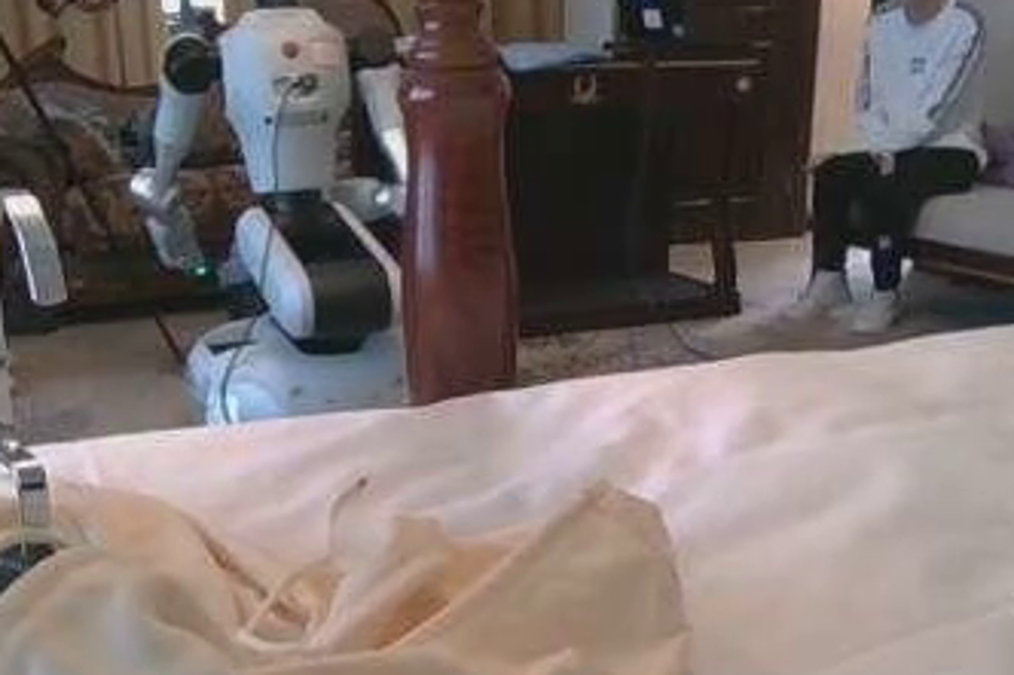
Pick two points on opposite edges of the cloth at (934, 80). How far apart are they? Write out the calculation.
Real span ≈ 36.5 cm
Edge pixels: (859, 80), (981, 80)
Apparent span = 981 - 859 = 122 px
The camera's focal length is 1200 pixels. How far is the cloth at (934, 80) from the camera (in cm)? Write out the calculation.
Distance from the camera = focal length · real span / apparent span = 1200 · 36.5 / 122 = 359.0 cm
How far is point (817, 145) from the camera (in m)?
5.113
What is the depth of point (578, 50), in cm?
351.4
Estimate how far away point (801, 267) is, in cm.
453.5
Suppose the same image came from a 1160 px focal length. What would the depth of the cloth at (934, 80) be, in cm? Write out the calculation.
Distance from the camera = focal length · real span / apparent span = 1160 · 36.5 / 122 = 347.0 cm
